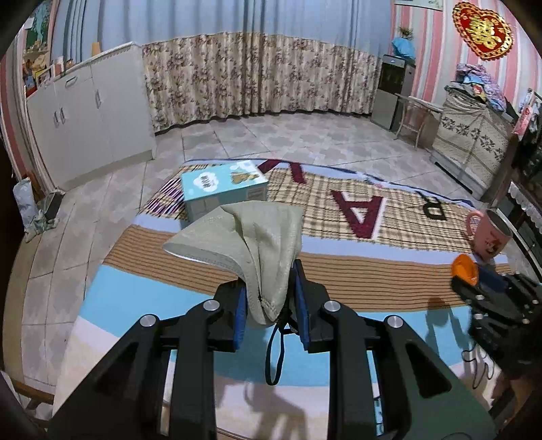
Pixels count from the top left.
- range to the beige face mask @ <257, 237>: 106 mm
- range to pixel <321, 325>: 67 mm
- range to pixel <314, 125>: 2014 mm
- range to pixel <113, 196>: 1063 mm
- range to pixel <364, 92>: 2282 mm
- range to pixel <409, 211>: 309 mm
